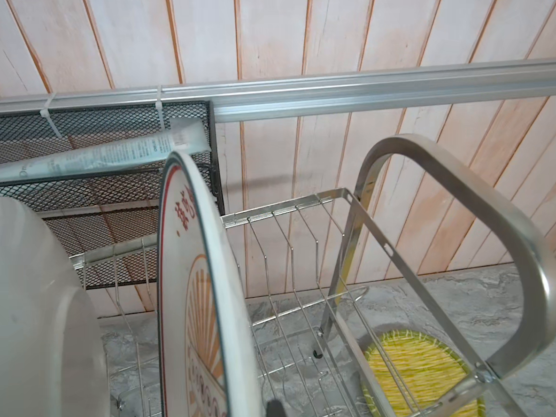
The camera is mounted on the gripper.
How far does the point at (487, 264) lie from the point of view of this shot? 697 mm
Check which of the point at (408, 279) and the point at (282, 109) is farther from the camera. the point at (282, 109)
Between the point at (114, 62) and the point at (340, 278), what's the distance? 330 mm
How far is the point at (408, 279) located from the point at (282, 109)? 213 mm
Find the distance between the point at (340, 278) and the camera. 370 mm
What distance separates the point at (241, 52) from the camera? 353 mm
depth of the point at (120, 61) 331 mm
